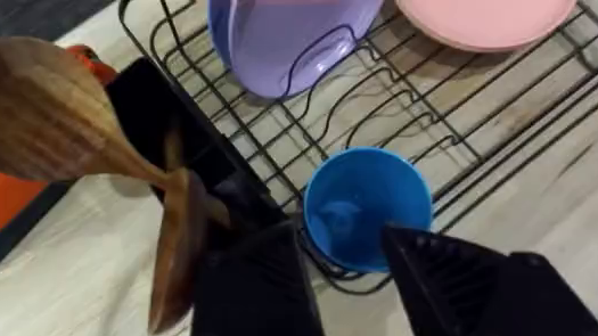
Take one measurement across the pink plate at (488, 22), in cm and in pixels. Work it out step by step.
Physical span ≈ 12.4 cm
Edges: (414, 26), (558, 26)
Span in the image = 558 − 414 = 144 px
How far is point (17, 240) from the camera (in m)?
0.386
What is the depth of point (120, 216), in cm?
39.3
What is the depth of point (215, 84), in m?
0.418
